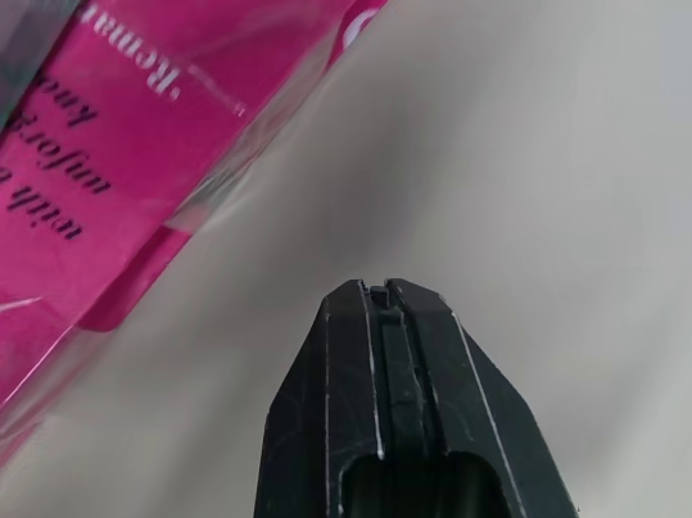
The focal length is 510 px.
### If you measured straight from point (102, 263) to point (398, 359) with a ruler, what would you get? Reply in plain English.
roughly 4.6 centimeters

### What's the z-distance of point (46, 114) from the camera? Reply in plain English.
Roughly 6.7 centimeters.

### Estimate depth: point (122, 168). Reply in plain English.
7.2 centimeters, roughly.

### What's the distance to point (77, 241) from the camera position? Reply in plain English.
7.3 centimeters from the camera.

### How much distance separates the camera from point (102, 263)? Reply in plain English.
Close to 7.4 centimeters.

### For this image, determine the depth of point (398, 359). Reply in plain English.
Maybe 6.8 centimeters.

